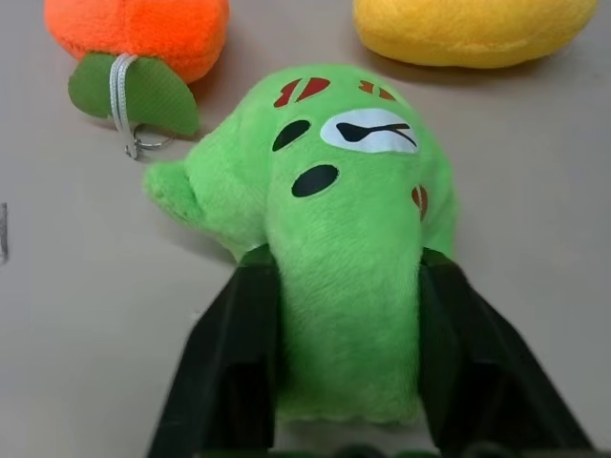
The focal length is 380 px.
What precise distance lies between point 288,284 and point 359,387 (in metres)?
0.026

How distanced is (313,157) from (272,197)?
1.4 cm

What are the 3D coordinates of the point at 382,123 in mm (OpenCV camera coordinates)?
(20, -27, 96)

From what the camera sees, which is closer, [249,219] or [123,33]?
[249,219]

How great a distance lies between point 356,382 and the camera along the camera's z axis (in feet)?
0.250

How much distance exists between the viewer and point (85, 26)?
136mm

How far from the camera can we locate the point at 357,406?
0.080 meters

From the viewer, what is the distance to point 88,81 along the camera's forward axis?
139 millimetres

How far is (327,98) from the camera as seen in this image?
103 mm

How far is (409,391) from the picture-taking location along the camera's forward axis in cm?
7.6

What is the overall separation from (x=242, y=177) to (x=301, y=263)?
1.55 inches

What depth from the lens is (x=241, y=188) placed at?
0.104m

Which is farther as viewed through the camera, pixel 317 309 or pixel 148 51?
pixel 148 51

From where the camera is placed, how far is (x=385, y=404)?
0.258 feet

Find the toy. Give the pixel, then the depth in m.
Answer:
(344, 239), 0.076 m

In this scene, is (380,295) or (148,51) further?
(148,51)

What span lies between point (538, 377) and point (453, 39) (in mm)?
141

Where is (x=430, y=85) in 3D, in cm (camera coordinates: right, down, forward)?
(5.7, -6.7, 17.2)
